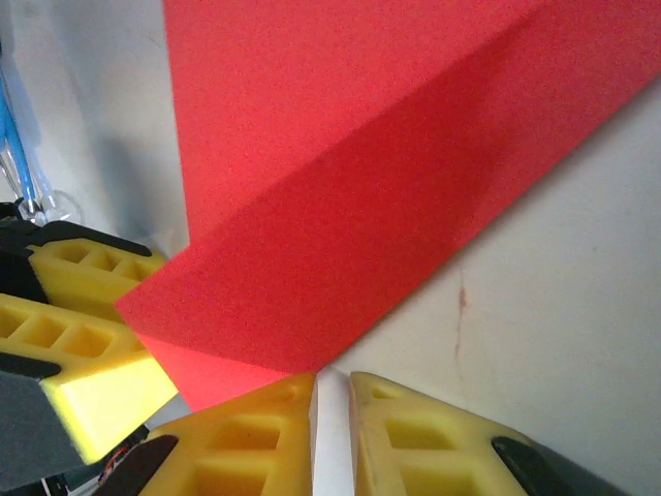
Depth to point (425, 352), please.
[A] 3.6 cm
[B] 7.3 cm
B
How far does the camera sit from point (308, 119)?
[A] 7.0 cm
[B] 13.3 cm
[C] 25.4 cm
A
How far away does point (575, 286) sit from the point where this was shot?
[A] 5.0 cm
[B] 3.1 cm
A
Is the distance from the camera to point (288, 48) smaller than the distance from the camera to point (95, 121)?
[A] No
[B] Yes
B
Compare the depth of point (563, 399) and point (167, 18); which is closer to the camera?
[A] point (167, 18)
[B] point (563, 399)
B
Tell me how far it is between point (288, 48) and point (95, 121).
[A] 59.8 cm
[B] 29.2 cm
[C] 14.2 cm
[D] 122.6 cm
C
